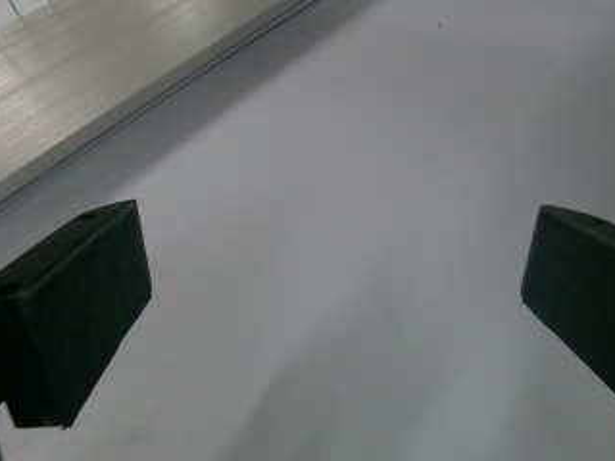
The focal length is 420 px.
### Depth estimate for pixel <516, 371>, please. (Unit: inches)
~5.9 in

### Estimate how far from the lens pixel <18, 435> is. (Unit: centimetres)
~14.5 cm

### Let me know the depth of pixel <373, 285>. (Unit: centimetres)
~17.4 cm

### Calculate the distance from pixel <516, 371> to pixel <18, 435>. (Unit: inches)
~7.0 in

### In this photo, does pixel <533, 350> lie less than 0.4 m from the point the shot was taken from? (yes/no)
yes

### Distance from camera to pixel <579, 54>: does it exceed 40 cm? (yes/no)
no

